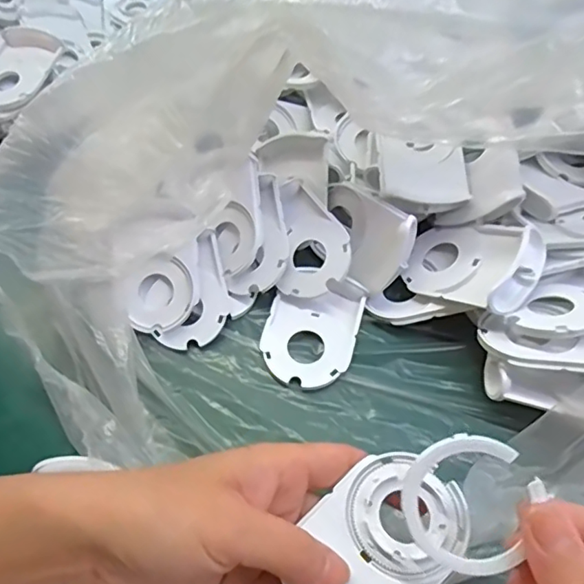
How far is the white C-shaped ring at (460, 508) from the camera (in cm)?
20.3
